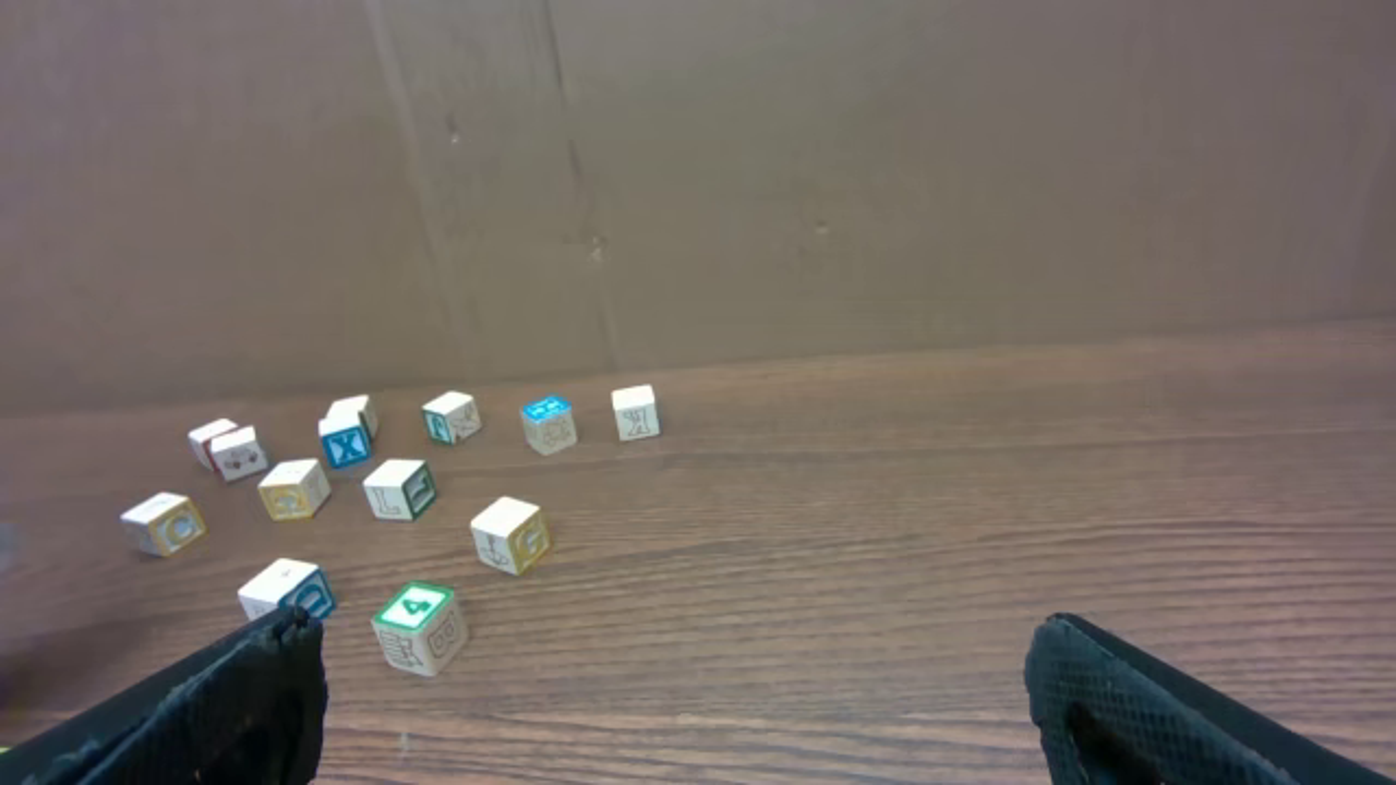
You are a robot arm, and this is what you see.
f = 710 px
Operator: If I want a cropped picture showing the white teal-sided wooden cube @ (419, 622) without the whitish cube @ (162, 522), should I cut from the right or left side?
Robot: Left
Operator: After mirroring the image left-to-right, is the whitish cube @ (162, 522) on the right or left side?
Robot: Right
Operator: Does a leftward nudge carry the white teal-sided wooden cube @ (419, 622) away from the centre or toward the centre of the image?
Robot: Away from the centre
